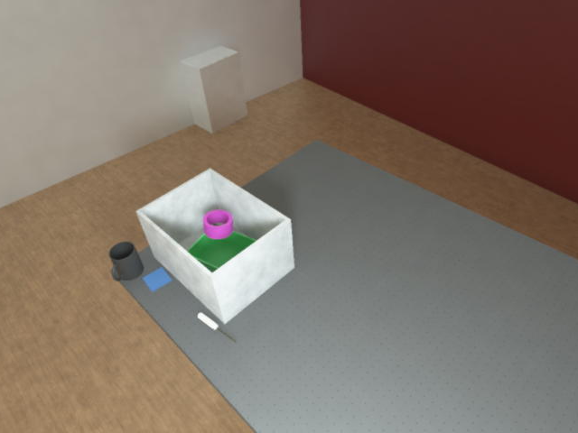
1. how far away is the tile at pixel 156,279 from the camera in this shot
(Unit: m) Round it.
~1.4 m
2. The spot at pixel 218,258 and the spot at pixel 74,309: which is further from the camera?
the spot at pixel 74,309
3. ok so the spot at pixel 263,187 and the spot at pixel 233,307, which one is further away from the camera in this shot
the spot at pixel 263,187
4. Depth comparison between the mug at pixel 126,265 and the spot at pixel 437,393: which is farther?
the mug at pixel 126,265
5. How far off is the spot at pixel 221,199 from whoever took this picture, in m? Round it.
~1.5 m
